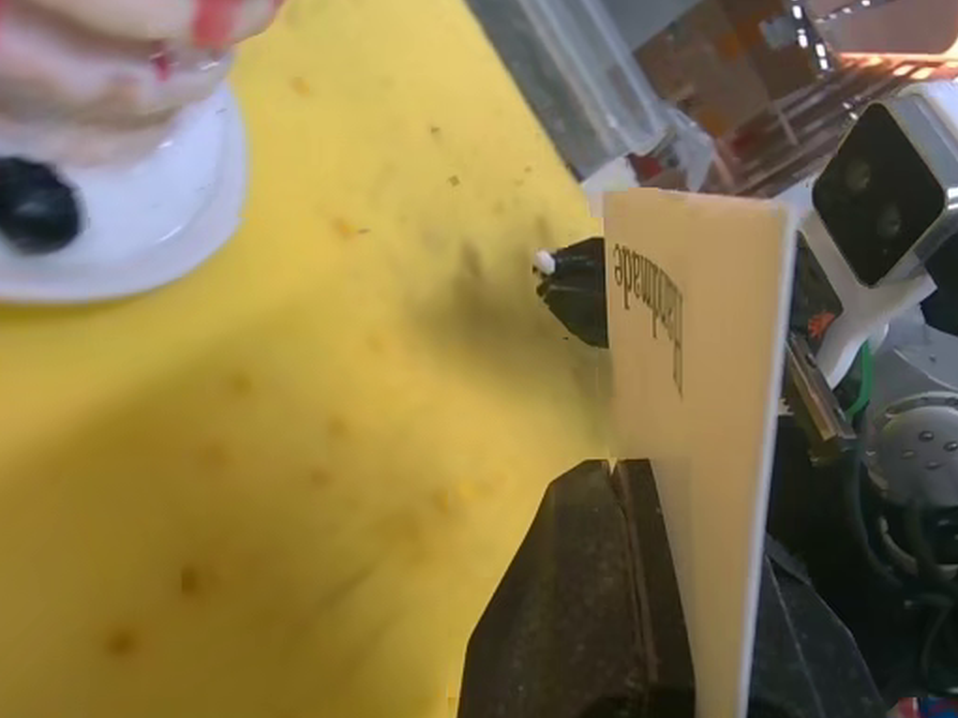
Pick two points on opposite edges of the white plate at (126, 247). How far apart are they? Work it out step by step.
True span ≈ 2.3 cm
Edges: (87, 170), (149, 290)
Span in the image = √((149 − 87)² + (290 − 170)²) = 135 px
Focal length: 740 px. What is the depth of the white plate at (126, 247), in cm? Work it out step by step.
Distance from the camera = focal length × true span / span in the image = 740 × 2.3 / 135 = 12.6 cm
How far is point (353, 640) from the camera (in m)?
0.143
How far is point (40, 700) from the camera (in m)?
0.095
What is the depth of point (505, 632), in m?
0.064
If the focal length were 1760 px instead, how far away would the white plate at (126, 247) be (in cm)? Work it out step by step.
Distance from the camera = focal length × true span / span in the image = 1760 × 2.3 / 135 = 30.0 cm
